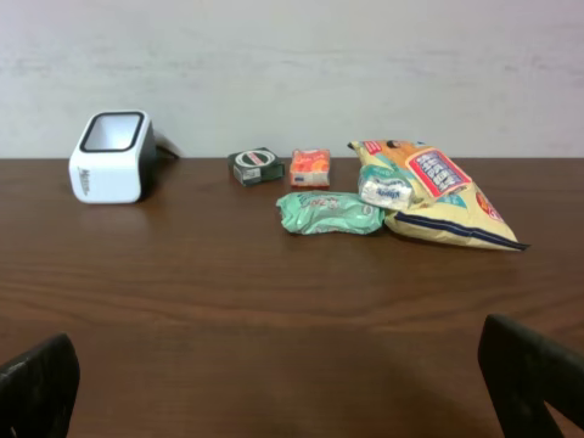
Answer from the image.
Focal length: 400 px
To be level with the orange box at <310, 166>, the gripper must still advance 413 millimetres.
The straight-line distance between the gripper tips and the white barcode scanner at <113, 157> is 434 millimetres.
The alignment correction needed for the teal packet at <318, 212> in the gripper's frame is 50 millimetres to the right and 95 millimetres down.
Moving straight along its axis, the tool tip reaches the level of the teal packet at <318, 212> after 306 millimetres.
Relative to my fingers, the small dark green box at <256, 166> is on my left.
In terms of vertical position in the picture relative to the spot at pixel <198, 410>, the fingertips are further up.
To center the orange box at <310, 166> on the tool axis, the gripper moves 52 millimetres to the right and 78 millimetres down.
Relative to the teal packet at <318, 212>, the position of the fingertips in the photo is lower.
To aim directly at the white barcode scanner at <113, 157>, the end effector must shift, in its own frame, down.
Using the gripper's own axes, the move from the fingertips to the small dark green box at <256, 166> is 18 millimetres to the left, 83 millimetres down and 429 millimetres forward.
